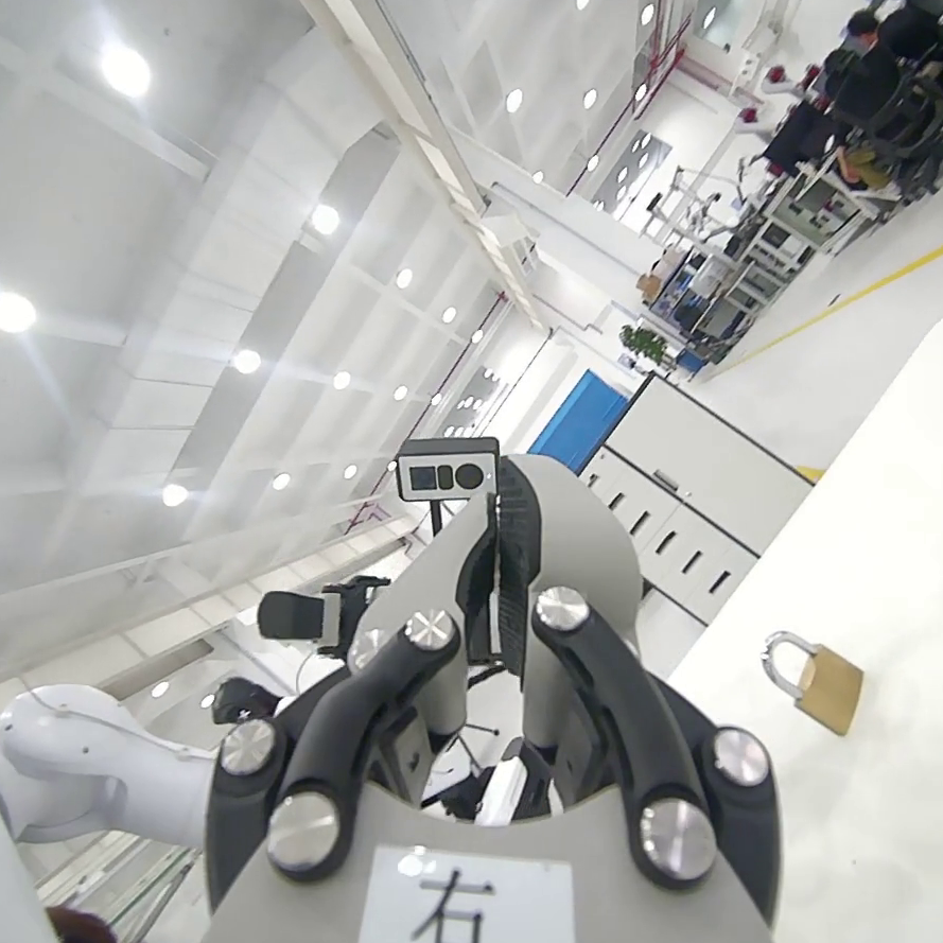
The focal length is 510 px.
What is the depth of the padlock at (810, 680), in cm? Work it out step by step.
True size ≈ 4.3 cm
Edge pixels: (794, 705), (831, 649)
Size in the image = √((831 - 794)² + (705 - 649)²) = 67 px
Distance from the camera = focal length × true size / size in the image = 510 × 4.3 / 67 = 32.7 cm
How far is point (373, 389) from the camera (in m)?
6.535
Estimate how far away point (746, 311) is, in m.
6.419
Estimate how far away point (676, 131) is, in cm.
665.0
